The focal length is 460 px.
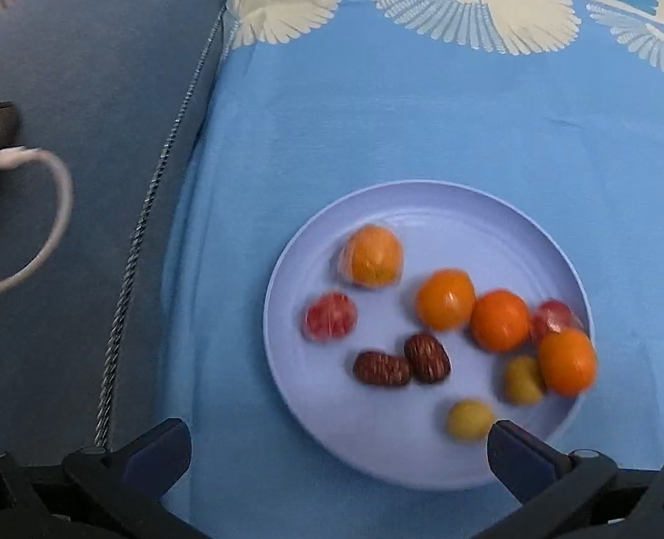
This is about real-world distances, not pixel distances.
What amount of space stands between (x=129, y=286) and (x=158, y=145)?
11.5 centimetres

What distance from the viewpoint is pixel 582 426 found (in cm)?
23.8

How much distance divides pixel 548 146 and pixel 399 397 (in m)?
0.263

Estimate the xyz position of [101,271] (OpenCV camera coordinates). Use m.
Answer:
(-0.130, -0.001, 0.235)

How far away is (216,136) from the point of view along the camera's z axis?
369 mm

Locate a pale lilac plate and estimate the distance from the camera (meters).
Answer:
(295,284), 0.285 meters

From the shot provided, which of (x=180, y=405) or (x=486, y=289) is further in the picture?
(x=486, y=289)

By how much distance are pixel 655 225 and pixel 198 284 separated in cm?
36.5

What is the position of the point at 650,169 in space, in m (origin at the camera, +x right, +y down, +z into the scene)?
(0.298, -0.102, 0.347)

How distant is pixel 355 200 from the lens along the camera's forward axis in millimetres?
307

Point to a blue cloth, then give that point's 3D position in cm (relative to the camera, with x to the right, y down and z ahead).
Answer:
(479, 119), at (13.2, -13.9, 38.4)

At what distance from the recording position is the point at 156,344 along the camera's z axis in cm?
26.8

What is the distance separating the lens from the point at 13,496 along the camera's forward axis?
6.3 centimetres

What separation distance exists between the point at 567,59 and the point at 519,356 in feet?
1.233

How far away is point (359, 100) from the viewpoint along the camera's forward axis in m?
0.400

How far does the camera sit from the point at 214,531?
0.217 m

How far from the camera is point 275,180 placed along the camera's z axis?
350 millimetres

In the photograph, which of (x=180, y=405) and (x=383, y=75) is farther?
(x=383, y=75)
